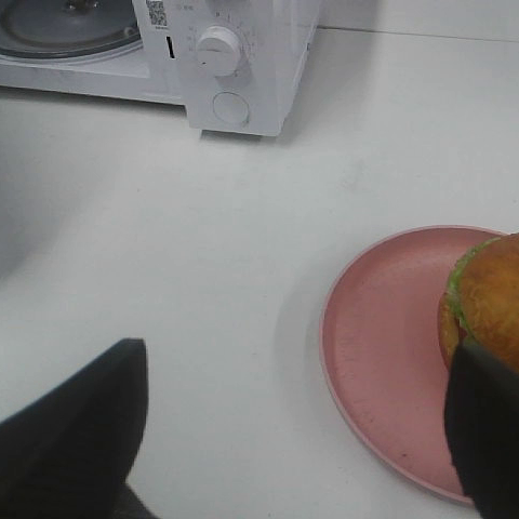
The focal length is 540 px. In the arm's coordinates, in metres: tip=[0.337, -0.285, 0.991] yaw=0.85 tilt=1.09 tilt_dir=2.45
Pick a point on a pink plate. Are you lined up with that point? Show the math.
Pink plate: pixel (388, 346)
Going straight down, the gripper lands: below the image
Gap right in the image ≈ 0.056 m
Gap up in the image ≈ 0.138 m
Image right, in the arm's axes = (cos(yaw), sin(yaw)) = (cos(0.85), sin(0.85)) = (0.660, 0.751)
Image up, in the arm's axes = (-sin(yaw), cos(yaw)) = (-0.751, 0.660)
Move = gap right × image right + gap up × image up = 0.056 × (0.660, 0.751) + 0.138 × (-0.751, 0.660) = (-0.067, 0.133) m
New position = tip + move = (0.337, -0.285) + (-0.067, 0.133) = (0.270, -0.152) m
Length of the move = √((-0.067)² + 0.133²) = 0.149 m
Lined up (within 0.02 m)? 0.149 ≥ 0.02, so no
